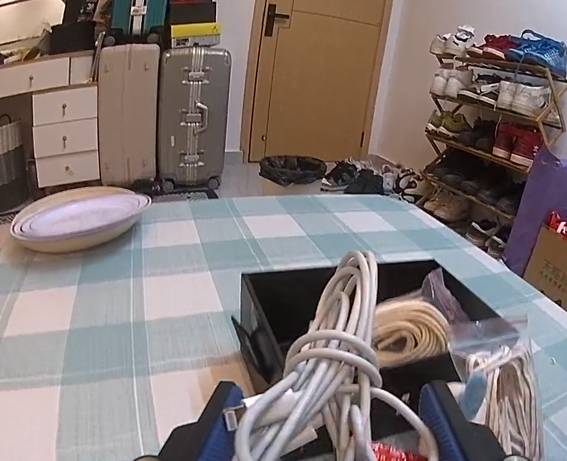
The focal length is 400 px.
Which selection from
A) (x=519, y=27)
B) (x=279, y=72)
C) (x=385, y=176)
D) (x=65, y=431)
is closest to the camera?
(x=65, y=431)

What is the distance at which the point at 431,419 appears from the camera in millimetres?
95

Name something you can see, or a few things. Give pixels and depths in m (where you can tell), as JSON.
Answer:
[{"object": "black box", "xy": [272, 302]}, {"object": "checked table", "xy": [78, 348], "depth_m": 0.300}, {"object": "shoe rack", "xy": [498, 117]}, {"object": "cream rope coil", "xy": [410, 332]}, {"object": "bagged rope", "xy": [514, 393]}, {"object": "white oval dish", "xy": [78, 223]}]

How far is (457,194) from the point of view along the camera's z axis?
1.93 meters

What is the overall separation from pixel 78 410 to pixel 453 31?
2.45m

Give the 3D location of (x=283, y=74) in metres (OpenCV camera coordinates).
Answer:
(-0.024, -1.025, 2.450)

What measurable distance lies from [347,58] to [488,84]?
4.125ft

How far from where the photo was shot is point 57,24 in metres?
1.57

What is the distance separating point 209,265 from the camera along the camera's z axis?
1.479 ft

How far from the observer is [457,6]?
1.91 metres

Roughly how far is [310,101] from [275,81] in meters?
0.29

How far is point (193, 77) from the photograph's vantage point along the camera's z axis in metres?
1.80

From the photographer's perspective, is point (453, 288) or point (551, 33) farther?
point (551, 33)

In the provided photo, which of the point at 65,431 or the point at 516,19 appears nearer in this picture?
the point at 65,431

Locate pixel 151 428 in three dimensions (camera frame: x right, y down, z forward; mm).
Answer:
(-95, 131, 236)

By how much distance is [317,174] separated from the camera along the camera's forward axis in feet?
4.73

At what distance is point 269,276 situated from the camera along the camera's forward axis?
29.7 centimetres

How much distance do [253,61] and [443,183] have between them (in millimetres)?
1394
